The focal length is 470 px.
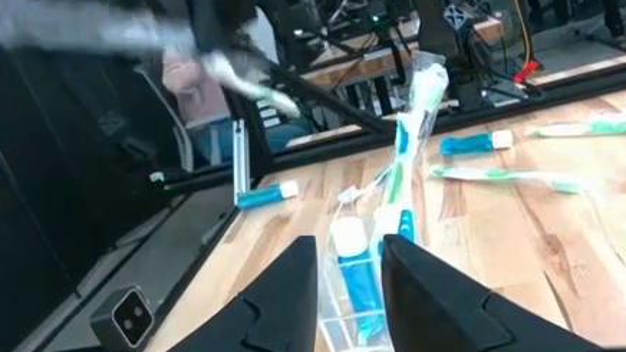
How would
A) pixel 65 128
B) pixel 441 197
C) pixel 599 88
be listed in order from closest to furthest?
pixel 441 197 → pixel 599 88 → pixel 65 128

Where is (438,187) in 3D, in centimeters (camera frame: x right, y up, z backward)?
(15.3, -1.4, -57.2)

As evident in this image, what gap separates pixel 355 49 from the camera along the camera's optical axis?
5.803 ft

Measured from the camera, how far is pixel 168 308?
1.643ft

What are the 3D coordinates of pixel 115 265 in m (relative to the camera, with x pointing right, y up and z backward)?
(-1.248, -0.563, -2.943)

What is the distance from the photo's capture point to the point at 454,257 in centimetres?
42.5

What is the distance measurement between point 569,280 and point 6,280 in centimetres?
269.1

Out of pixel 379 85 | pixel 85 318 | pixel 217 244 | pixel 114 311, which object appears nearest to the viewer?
pixel 114 311

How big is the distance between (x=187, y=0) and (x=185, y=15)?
1.4 centimetres

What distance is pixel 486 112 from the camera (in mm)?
725

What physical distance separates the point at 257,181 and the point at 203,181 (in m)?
0.124

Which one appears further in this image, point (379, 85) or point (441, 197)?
point (379, 85)

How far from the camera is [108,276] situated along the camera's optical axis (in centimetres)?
280.7

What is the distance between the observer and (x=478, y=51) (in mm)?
688

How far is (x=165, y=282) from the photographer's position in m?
2.517

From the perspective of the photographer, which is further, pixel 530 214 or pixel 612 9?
pixel 612 9

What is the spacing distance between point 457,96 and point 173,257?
236.8cm

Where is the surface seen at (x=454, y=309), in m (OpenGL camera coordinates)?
(0.021, -0.020, -0.070)

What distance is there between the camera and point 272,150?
83.1cm

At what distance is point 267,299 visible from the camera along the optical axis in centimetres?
7.3

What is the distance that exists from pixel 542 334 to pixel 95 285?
3.063 meters

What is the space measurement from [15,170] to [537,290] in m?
2.921

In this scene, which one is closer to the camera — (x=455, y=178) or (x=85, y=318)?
(x=455, y=178)
